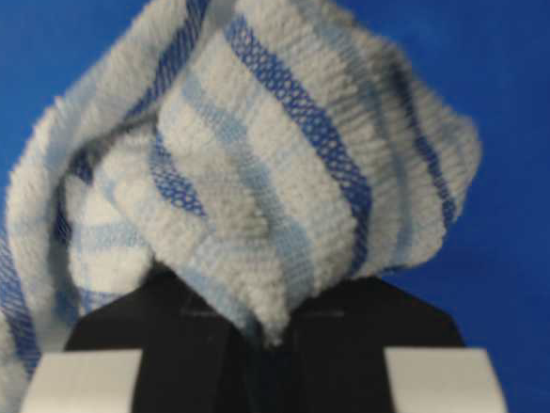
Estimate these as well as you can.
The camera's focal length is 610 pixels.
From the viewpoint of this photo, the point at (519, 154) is 32 cm away.
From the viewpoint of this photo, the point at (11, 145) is 33 cm away.
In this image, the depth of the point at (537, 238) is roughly 30 cm.
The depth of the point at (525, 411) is 27 cm.
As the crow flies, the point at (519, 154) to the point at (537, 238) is 5 cm.
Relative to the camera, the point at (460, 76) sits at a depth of 33 cm.
